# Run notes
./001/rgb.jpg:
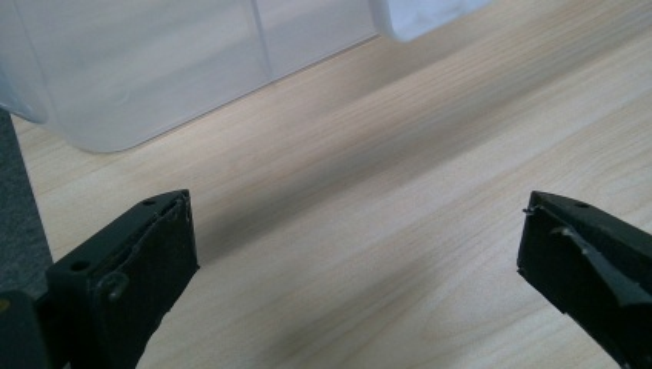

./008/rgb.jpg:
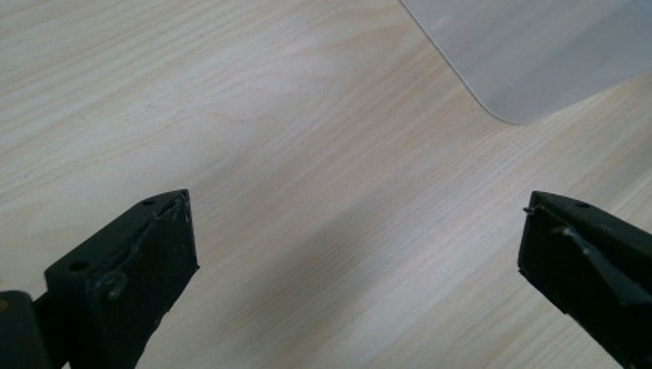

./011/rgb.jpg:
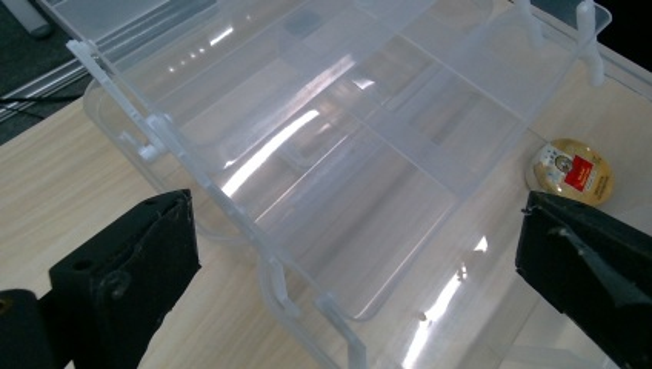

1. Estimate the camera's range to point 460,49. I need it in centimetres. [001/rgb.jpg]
15.9
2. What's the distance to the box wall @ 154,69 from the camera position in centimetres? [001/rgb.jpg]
15.4
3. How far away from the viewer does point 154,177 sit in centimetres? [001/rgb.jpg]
14.1
